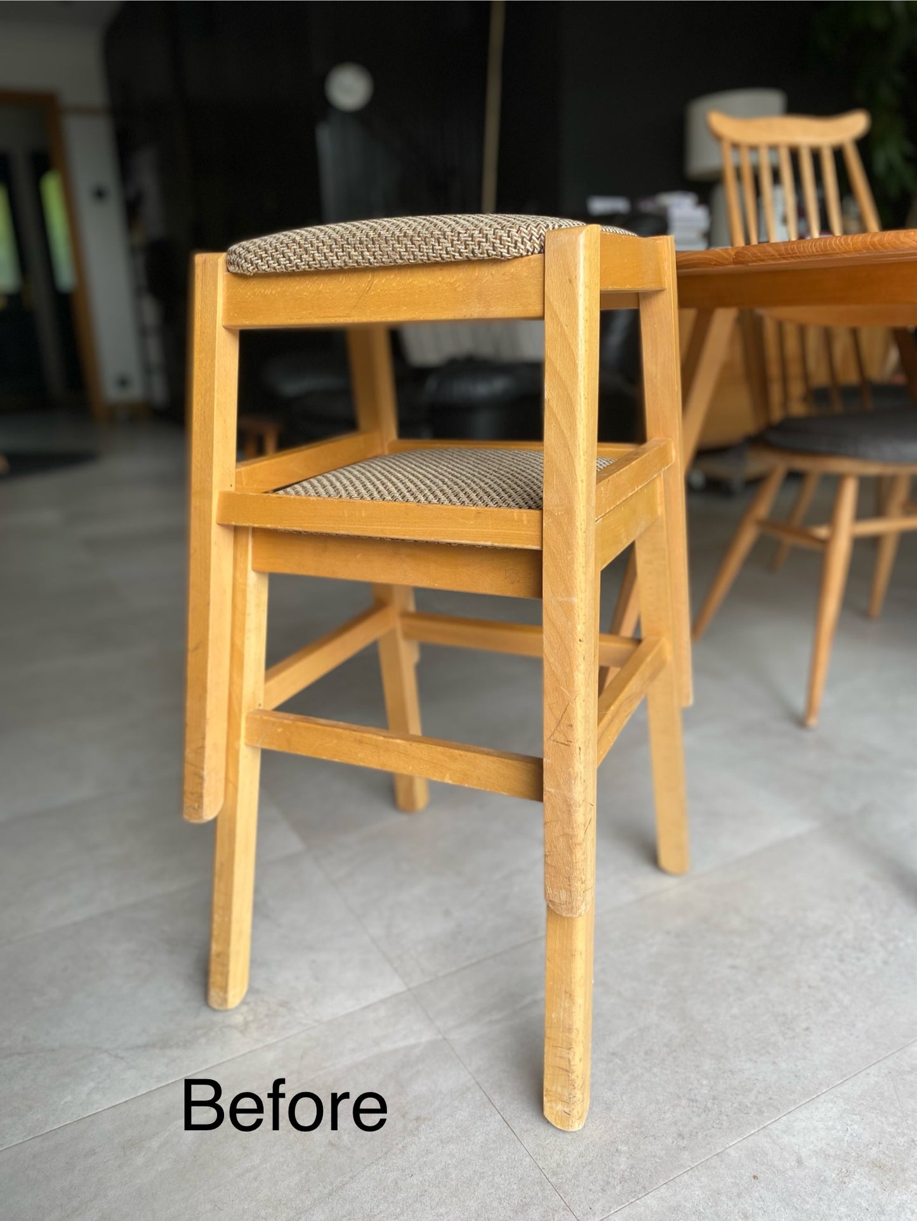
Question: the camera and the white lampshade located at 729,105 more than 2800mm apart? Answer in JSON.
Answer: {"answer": true}

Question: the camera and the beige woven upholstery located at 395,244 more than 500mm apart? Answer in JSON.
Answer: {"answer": true}

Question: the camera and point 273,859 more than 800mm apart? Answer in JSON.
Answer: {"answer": true}

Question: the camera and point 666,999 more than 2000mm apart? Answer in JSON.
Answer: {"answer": false}

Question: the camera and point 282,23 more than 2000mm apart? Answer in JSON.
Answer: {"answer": true}

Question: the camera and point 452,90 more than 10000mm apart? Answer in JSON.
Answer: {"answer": false}

